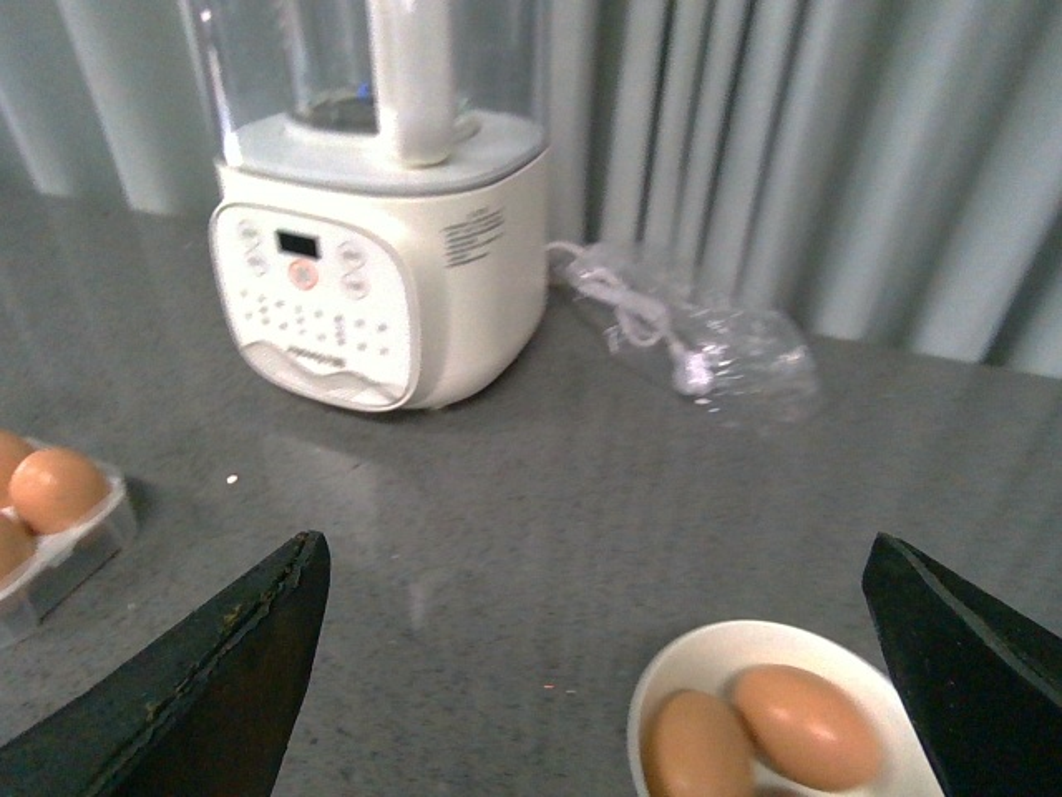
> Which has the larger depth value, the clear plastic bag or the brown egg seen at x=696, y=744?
The clear plastic bag.
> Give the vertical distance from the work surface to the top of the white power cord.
6.8 cm.
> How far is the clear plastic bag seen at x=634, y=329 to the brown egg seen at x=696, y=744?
39.6 cm.
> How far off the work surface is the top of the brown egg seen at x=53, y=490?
6.5 cm.
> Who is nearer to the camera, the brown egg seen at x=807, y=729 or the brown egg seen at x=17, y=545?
The brown egg seen at x=807, y=729.
